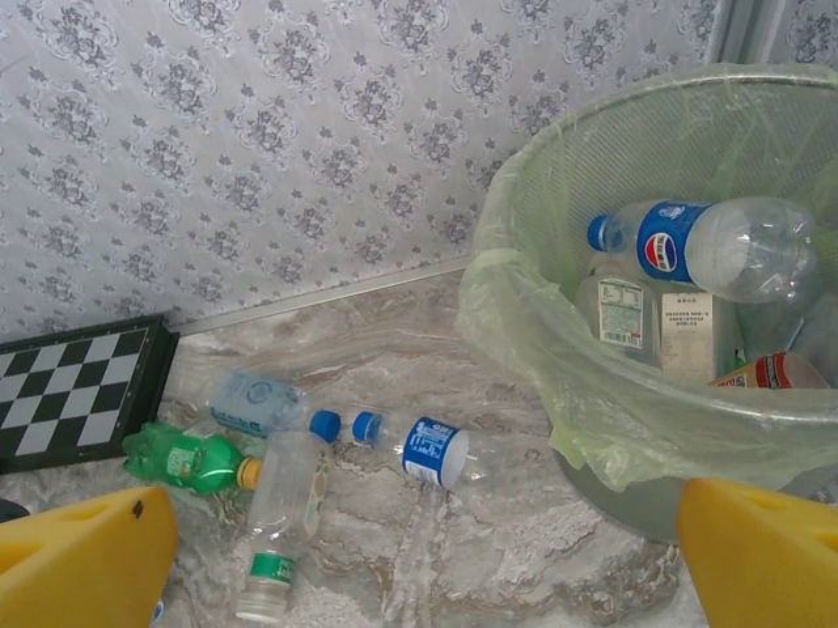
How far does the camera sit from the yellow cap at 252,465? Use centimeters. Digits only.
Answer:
50.8
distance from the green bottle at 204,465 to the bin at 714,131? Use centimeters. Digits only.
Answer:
53.1
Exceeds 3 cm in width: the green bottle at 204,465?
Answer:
Yes
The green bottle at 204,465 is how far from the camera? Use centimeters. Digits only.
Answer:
50.7
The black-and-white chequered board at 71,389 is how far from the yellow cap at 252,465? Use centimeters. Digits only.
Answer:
29.6
